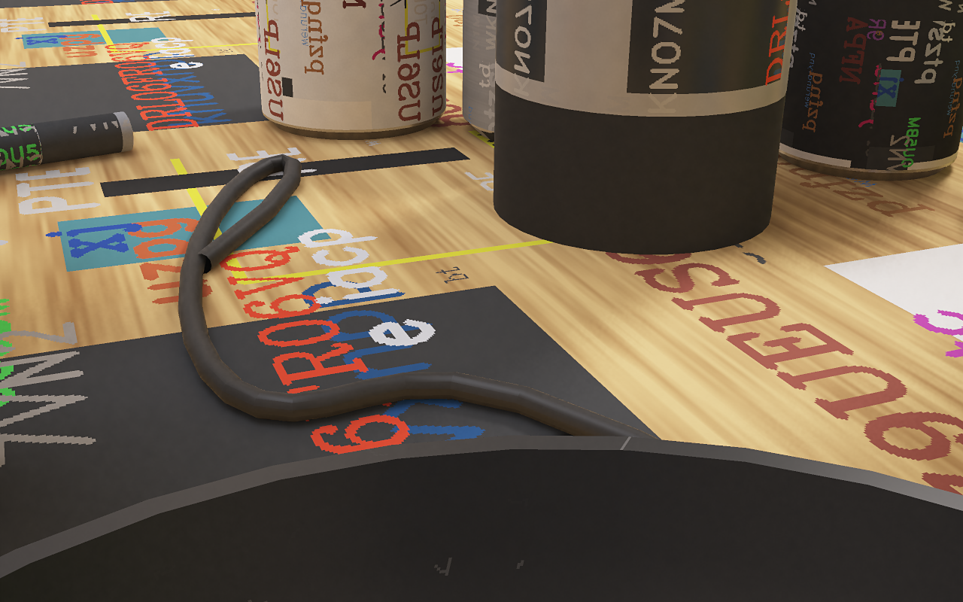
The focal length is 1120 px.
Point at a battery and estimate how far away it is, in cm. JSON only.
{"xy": [65, 140], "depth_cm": 38.9}
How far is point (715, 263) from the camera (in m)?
0.314
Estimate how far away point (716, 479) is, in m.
0.122
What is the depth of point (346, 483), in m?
0.119
